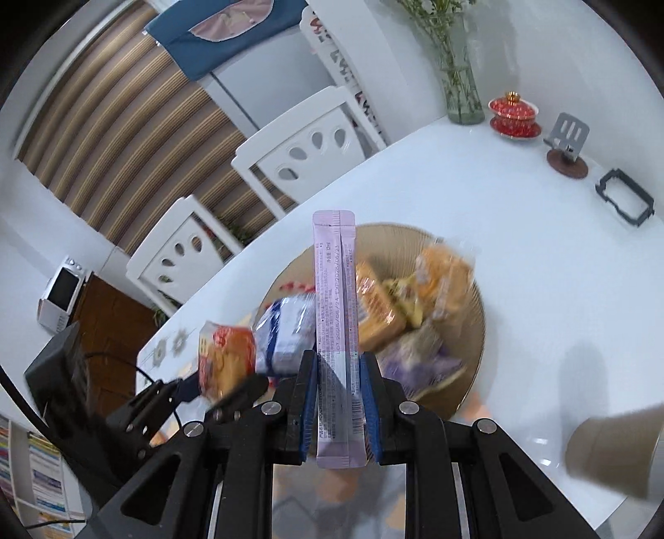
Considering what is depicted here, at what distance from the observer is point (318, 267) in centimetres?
12.6

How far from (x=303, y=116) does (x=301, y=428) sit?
2.214 ft

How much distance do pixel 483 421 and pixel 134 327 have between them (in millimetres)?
1978

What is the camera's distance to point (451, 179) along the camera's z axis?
39.0 centimetres

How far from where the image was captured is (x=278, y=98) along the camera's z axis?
76.2cm

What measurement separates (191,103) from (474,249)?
1.649 m

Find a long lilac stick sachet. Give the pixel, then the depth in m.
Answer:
(335, 299), 0.121 m

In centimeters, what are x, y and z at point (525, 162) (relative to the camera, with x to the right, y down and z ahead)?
(35.5, -24.1, 32.7)

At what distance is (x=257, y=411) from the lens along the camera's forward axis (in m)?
0.076

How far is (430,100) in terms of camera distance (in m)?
0.461

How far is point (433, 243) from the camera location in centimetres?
25.2

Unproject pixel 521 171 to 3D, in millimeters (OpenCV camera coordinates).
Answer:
(332, -216, 325)

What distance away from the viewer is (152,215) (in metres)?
1.380

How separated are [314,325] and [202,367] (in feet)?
0.362

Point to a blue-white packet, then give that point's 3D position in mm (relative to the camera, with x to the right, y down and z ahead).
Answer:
(286, 327), at (-46, 34, 249)

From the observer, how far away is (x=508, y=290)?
0.864 feet

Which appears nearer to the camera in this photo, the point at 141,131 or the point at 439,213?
the point at 439,213

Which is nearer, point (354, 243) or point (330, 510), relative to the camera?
point (354, 243)

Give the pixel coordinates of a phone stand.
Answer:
(566, 137)

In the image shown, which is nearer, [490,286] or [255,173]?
[490,286]
